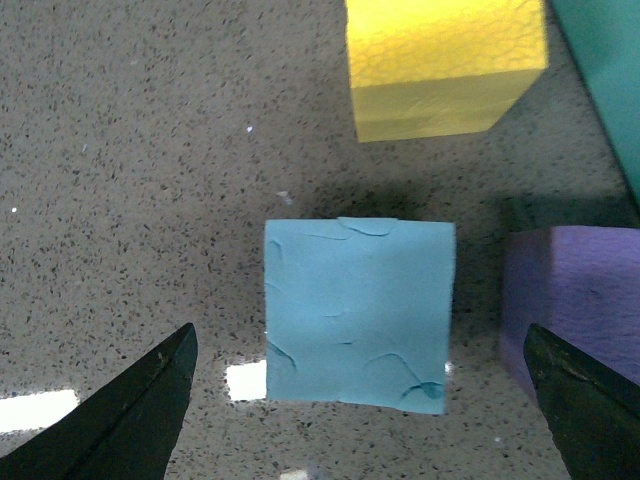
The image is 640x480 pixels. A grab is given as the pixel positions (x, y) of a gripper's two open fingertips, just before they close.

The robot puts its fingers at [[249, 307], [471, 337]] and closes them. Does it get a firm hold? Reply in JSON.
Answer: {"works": true}

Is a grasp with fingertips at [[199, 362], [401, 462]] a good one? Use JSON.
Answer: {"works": false, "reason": "slips"}

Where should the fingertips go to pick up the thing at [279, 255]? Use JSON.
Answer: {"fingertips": [[256, 295], [464, 307]]}

